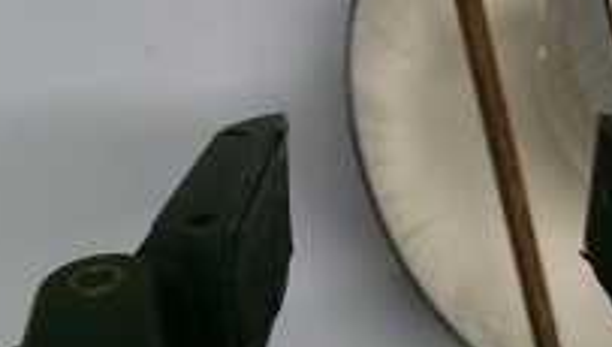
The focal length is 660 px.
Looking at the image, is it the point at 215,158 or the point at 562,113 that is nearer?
the point at 215,158

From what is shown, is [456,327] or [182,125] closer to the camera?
[456,327]

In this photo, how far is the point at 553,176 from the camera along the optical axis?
0.595 ft

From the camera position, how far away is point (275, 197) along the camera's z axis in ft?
0.316

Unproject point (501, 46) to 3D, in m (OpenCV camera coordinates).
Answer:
(0.058, -0.038, 0.188)

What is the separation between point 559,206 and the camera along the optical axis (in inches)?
7.11

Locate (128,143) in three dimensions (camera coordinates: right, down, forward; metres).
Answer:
(-0.043, -0.007, 0.168)

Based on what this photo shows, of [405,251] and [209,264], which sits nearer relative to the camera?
[209,264]

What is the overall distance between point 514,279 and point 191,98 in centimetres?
9.7

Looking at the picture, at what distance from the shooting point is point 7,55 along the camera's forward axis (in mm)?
166

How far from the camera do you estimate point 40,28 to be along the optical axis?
0.169 m

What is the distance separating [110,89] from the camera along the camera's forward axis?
170mm

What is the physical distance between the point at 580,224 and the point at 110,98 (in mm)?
132

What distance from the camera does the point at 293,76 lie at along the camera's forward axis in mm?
182

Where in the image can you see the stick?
[498,152]

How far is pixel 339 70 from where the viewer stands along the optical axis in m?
0.186

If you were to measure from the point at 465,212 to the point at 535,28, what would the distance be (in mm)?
65

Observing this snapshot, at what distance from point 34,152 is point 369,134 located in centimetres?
7.8
